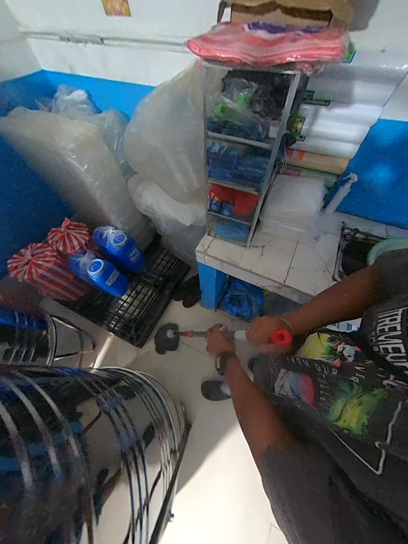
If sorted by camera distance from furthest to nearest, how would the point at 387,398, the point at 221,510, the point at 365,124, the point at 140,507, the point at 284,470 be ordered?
the point at 221,510, the point at 365,124, the point at 140,507, the point at 284,470, the point at 387,398

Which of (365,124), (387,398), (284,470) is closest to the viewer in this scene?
(387,398)

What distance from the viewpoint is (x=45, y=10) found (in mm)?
939

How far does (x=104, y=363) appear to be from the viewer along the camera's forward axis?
136.9 cm

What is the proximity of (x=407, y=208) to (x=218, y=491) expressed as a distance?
2.063m

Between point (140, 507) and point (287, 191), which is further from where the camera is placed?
point (287, 191)

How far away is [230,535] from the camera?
107.0 cm

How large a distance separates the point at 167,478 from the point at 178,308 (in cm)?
111.8

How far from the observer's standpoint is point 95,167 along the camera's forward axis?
1.139 m

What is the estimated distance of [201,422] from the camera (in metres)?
1.397

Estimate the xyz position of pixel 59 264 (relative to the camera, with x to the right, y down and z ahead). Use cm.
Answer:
(-110.3, -6.0, 136.7)

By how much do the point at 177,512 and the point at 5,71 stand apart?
3.012 m

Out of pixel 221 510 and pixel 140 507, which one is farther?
pixel 221 510

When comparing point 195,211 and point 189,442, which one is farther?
point 189,442

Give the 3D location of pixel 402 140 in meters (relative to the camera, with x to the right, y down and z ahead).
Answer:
(0.866, -0.573, 0.779)

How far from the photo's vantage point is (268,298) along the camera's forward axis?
1.322m

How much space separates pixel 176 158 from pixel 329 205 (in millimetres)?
880

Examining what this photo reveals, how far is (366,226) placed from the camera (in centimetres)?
100.1

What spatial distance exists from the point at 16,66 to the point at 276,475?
7.555 feet

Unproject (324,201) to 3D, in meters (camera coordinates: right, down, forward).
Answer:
(0.681, -0.401, 1.008)

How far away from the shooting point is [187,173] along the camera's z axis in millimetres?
749

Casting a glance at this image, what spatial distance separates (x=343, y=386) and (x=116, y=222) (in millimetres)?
1598

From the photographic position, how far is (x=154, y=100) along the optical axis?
0.871 m
